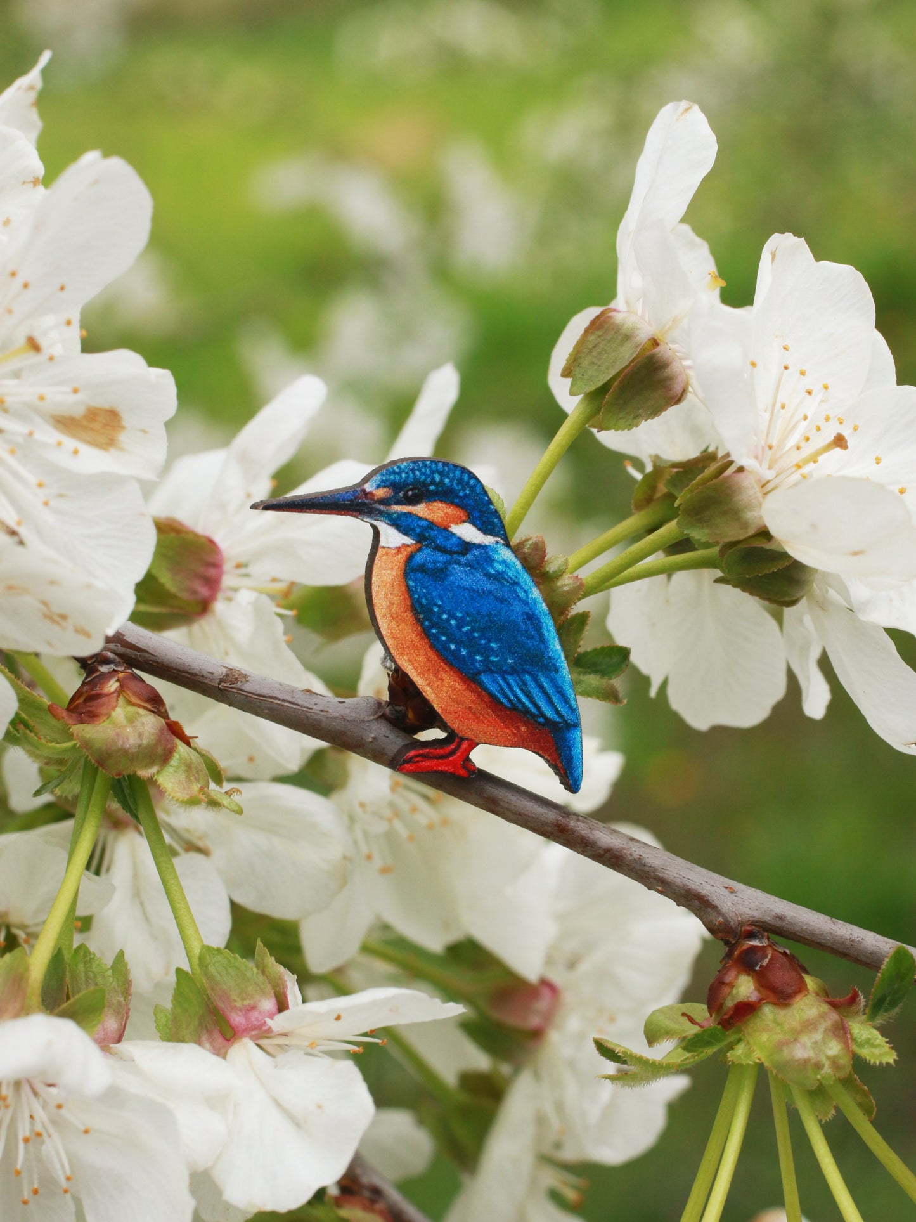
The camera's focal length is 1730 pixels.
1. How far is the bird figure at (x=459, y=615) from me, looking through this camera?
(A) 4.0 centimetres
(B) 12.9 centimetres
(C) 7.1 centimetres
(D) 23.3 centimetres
(B)
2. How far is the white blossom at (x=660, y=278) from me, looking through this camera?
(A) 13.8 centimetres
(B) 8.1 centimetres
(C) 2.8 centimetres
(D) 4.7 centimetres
(A)
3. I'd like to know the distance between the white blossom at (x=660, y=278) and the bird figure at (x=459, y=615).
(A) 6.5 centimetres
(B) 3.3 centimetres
(B)
